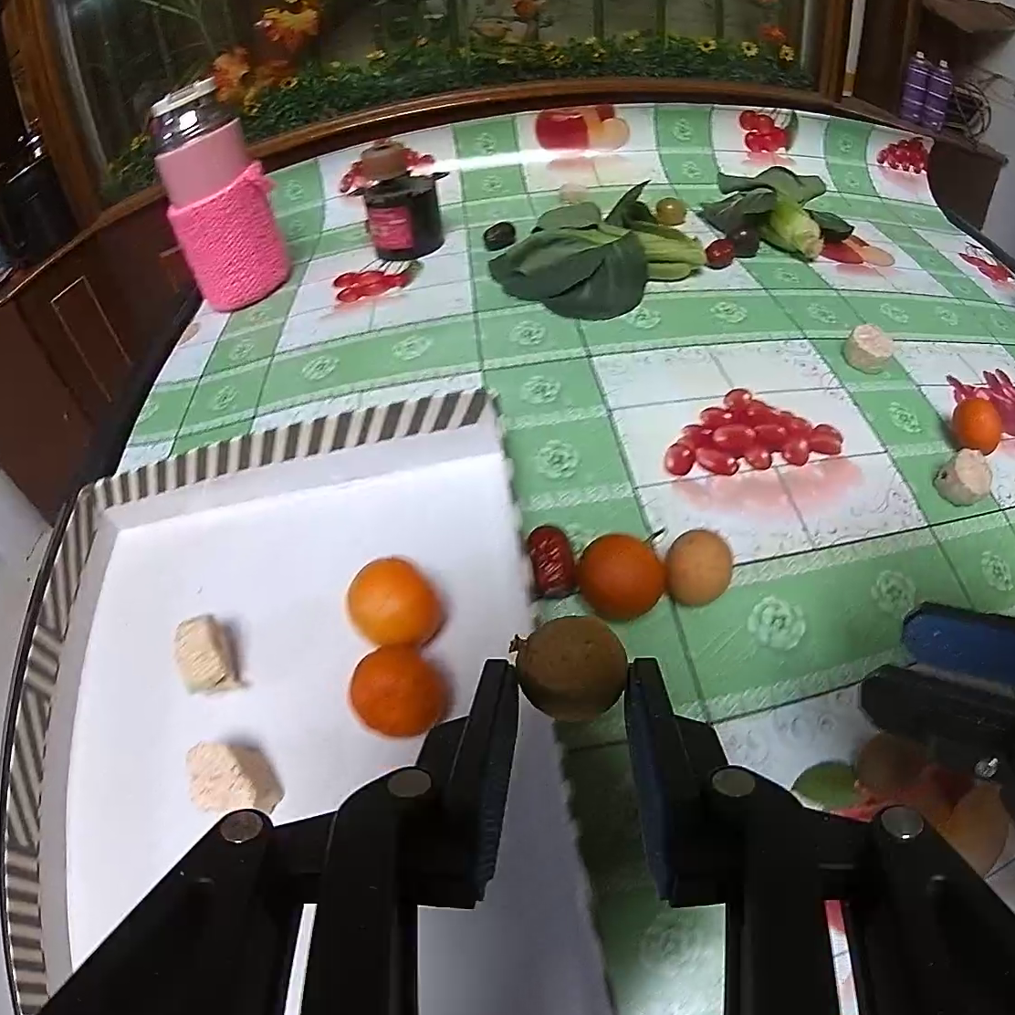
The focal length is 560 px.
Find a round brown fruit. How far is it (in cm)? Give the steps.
Location: (573, 659)
Opposite edges: (525, 695), (621, 643)
Size in pixels = sqrt((621 - 525)**2 + (695 - 643)**2) = 109 px
Real size ~ 2.3 cm
Depth = focal length * real size / size in pixels = 560 * 2.3 / 109 = 11.8 cm
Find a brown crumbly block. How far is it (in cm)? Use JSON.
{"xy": [228, 775], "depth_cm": 15.0}
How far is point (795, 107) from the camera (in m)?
0.972
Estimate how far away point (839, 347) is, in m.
0.305
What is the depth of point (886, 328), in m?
0.322
